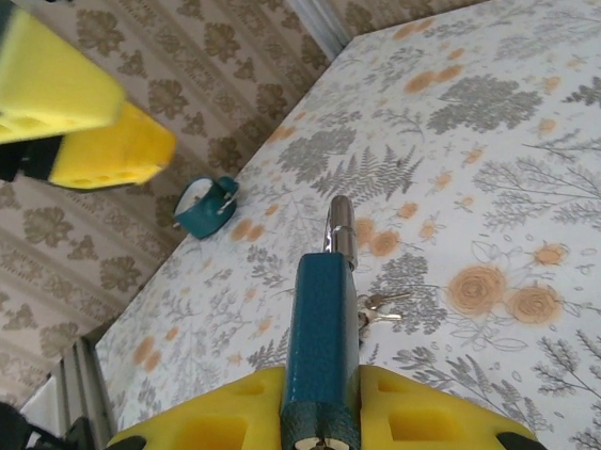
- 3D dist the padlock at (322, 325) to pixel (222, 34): 77 centimetres
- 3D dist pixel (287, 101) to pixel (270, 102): 4 centimetres
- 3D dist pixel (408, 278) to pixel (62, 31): 62 centimetres
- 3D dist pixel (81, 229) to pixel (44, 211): 6 centimetres
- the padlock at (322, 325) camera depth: 8 centimetres
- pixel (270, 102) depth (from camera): 82 centimetres
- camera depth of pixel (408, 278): 34 centimetres
